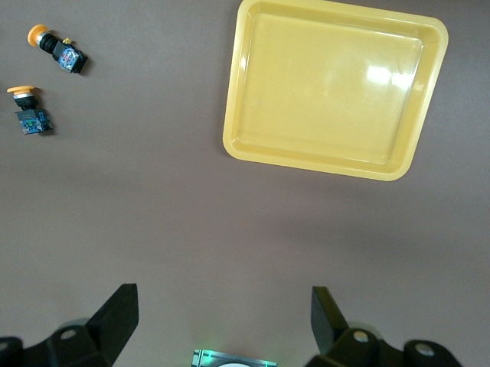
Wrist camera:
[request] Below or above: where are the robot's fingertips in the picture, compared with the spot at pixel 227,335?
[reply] In the picture, the robot's fingertips are above the spot at pixel 227,335.
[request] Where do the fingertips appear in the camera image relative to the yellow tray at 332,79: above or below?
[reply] The fingertips appear below the yellow tray at 332,79 in the camera image.
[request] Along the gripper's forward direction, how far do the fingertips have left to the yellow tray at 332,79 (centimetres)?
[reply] Roughly 36.6 centimetres ahead of the tips.
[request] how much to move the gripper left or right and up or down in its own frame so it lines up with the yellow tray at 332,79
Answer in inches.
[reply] The alignment correction needed for the yellow tray at 332,79 in the gripper's own frame is 6.3 inches to the right and 7.8 inches up.
